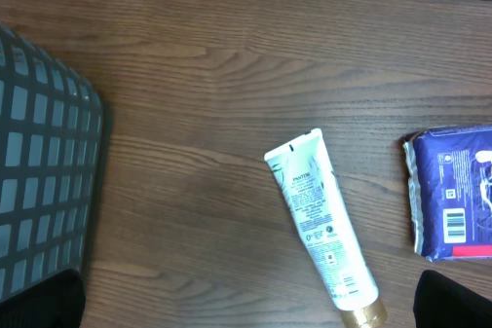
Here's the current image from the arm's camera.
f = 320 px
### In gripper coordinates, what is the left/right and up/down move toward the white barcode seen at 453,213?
19.9 centimetres to the right; 9.1 centimetres down

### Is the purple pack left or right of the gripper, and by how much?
22.1 centimetres to the right

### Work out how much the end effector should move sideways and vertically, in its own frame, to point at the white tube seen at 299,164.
6.1 centimetres to the right; 6.9 centimetres down

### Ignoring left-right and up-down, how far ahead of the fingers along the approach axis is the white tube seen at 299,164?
24.9 centimetres

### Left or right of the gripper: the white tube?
right

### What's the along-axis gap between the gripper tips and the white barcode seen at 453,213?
18.2 centimetres

